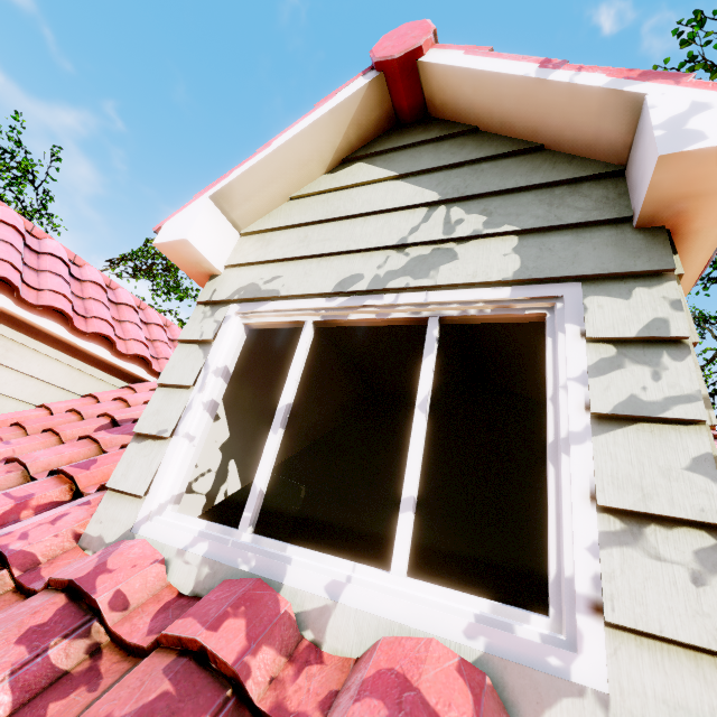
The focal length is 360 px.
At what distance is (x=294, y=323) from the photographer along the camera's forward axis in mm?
1725

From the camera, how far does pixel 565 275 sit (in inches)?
49.4

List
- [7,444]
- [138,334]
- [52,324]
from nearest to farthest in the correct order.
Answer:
[7,444]
[52,324]
[138,334]

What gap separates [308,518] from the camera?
876 cm

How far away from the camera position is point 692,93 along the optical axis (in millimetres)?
1095

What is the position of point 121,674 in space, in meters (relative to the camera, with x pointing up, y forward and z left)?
(-0.84, 0.95, 0.63)

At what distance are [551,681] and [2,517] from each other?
2.28 m

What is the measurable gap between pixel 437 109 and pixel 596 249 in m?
1.27

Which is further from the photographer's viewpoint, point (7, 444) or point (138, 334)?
point (138, 334)

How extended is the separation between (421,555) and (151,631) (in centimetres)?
776

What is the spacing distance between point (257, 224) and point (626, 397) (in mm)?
2004

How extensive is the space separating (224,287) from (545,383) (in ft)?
9.62

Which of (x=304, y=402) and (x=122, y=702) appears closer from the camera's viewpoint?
(x=122, y=702)

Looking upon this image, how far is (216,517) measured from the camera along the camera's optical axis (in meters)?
9.13

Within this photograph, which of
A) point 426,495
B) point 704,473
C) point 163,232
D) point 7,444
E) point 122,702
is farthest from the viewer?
point 426,495

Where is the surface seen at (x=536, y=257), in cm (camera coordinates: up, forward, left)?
(38, 134, -66)

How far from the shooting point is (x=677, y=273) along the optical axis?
45.1 inches

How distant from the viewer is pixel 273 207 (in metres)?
2.17

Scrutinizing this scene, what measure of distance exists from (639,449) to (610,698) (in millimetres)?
556

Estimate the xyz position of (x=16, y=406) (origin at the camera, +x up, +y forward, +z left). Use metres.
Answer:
(-0.47, 3.55, 3.39)

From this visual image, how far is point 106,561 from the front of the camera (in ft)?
4.05

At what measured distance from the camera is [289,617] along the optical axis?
1.03 metres

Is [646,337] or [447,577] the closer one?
[646,337]
